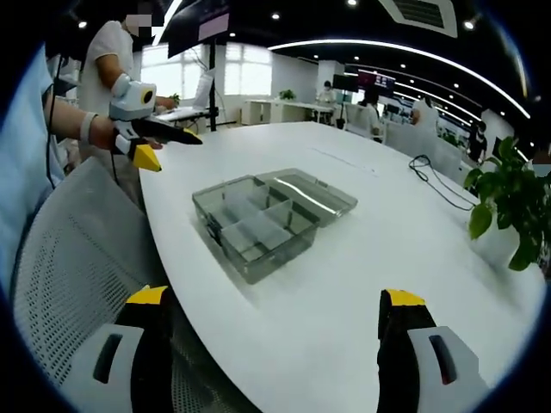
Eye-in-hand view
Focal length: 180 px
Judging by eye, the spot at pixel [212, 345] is 13.5 cm from the camera.
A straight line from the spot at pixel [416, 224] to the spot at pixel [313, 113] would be 419.7 cm long.
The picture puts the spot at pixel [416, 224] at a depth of 30.8 cm.
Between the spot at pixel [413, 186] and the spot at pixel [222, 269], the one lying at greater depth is the spot at pixel [413, 186].
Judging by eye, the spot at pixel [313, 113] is 376.9 cm from the camera.
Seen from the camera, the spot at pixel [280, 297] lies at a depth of 18.9 cm.
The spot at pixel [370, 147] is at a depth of 79.9 cm.
